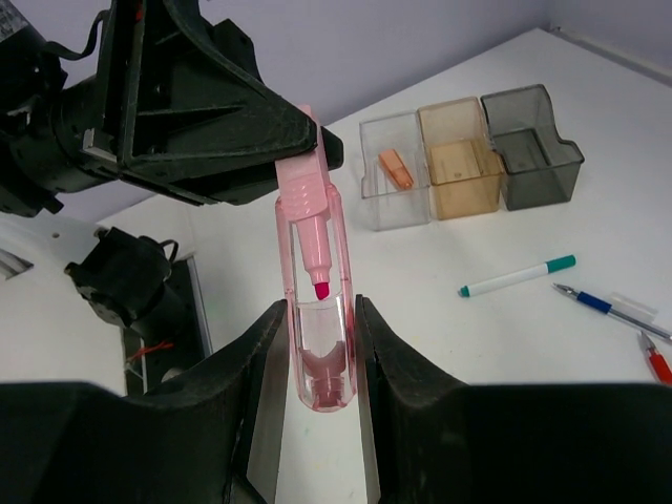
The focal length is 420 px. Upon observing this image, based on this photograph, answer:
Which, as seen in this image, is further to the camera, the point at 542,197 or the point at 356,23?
the point at 356,23

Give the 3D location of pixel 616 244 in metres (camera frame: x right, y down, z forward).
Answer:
(0.295, -0.012, 0.435)

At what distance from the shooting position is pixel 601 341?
0.38m

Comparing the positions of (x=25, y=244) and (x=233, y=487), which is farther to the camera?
(x=25, y=244)

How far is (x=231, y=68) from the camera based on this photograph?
0.568ft

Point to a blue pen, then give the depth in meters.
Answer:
(604, 305), 0.391 meters

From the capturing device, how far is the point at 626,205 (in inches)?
18.13

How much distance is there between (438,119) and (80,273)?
47.0 centimetres

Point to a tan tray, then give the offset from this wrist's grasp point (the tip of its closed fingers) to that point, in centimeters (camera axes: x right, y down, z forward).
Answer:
[462,169], offset (17.2, -13.4, 40.7)

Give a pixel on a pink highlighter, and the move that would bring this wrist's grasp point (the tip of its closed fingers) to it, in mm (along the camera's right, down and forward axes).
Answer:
[316,305], offset (-3, -1, 1)

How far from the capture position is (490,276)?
1.475 ft

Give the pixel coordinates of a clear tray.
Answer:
(394, 189)

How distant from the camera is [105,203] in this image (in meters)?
0.69

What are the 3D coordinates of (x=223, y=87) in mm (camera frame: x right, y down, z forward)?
(-49, -71, 176)

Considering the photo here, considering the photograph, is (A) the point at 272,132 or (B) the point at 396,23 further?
(B) the point at 396,23

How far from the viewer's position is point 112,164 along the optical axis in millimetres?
181

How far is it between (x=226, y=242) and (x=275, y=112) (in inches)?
17.75

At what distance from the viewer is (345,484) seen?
0.36 metres

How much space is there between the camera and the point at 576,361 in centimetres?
37.3

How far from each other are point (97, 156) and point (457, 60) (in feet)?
2.36

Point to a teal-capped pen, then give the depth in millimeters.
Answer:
(517,275), 436 millimeters

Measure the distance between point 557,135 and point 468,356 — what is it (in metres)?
0.29

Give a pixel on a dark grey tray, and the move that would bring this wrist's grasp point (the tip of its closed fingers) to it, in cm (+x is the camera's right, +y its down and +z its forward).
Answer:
(530, 158), offset (25.7, -14.6, 39.1)
